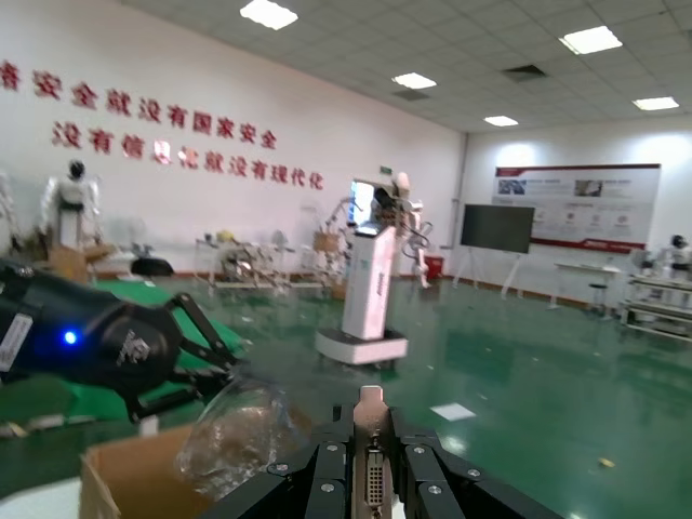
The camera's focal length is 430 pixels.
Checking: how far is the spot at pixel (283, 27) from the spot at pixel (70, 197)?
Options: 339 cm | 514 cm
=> 339 cm
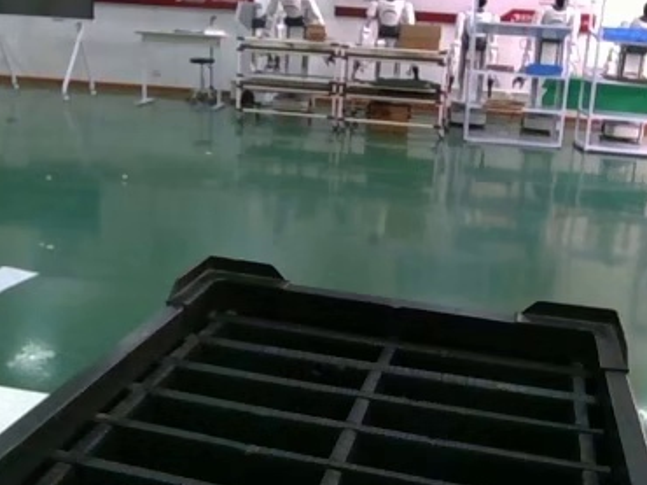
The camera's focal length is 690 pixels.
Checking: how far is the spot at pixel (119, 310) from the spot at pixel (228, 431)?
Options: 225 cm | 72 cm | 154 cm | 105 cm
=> 225 cm
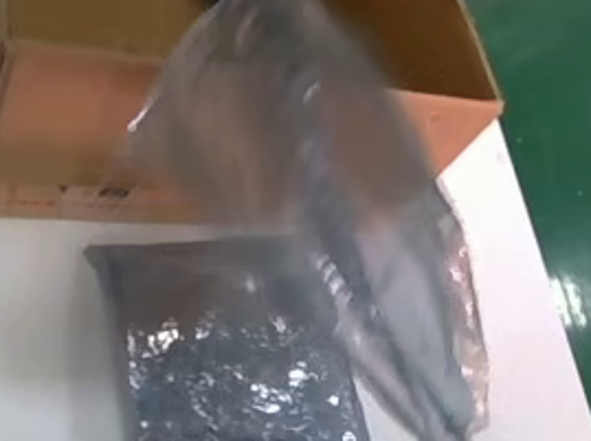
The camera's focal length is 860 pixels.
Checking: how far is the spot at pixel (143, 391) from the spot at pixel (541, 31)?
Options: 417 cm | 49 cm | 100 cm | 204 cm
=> 204 cm
